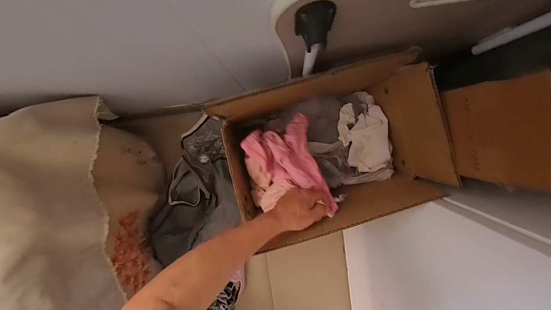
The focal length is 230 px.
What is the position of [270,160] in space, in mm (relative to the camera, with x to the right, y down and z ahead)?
(-10, 12, 492)

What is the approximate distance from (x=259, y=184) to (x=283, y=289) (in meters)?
0.573

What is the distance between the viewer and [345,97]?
57.9cm

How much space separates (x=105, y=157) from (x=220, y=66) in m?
0.414

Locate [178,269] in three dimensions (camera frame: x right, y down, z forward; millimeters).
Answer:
(-112, 131, 268)

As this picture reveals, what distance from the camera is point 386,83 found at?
47.5cm

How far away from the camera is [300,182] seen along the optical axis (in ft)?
1.460

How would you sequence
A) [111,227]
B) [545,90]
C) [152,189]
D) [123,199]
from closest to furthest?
[545,90]
[111,227]
[123,199]
[152,189]

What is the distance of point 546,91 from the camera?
0.219 m

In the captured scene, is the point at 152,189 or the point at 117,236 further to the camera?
the point at 152,189

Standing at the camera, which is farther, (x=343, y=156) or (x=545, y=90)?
(x=343, y=156)

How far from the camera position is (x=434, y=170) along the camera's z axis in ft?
1.323

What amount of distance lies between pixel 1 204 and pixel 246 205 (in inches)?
15.64

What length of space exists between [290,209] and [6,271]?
0.463 m

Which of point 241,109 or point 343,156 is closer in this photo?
point 241,109

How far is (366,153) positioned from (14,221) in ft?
2.110

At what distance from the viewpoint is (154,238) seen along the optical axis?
737 millimetres

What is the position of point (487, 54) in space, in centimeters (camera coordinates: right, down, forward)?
(37.5, -17.8, 41.2)

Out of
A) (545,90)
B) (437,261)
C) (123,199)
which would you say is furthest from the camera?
(123,199)

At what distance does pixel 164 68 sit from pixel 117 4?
0.559 feet

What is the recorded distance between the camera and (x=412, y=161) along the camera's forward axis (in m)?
0.465

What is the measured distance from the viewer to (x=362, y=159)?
510 mm

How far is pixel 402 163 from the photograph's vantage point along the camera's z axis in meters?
0.499
